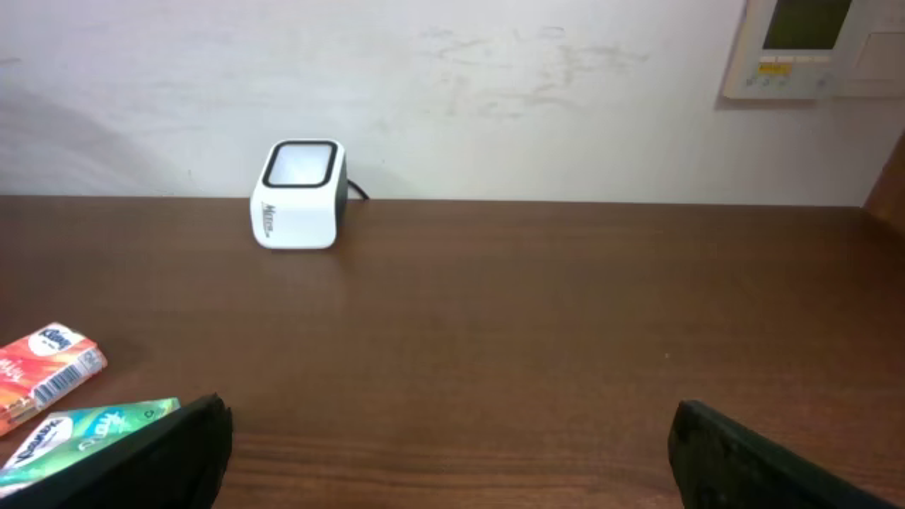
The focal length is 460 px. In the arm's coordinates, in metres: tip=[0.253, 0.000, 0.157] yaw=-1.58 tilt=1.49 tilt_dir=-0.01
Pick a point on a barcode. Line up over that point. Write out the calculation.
Barcode: at (58, 383)
Where the gripper would land: below the picture
Offset right in the picture ≈ -0.265 m
Offset up in the picture ≈ 0.159 m
Picture right, in the arm's axes = (cos(yaw), sin(yaw)) = (cos(-1.58), sin(-1.58)) = (-0.009, -1.000)
Picture up, in the arm's axes = (-sin(yaw), cos(yaw)) = (1.000, -0.009)
Move = offset right × picture right + offset up × picture up = -0.265 × (-0.009, -1.000) + 0.159 × (1.000, -0.009) = (0.161, 0.264) m
Target = tip + move = (0.253, 0.000) + (0.161, 0.264) = (0.414, 0.264) m
Length of the move = √(0.161² + 0.264²) = 0.309 m
Lined up to begin with (within 0.02 m)? 0.309 ≥ 0.02, so no
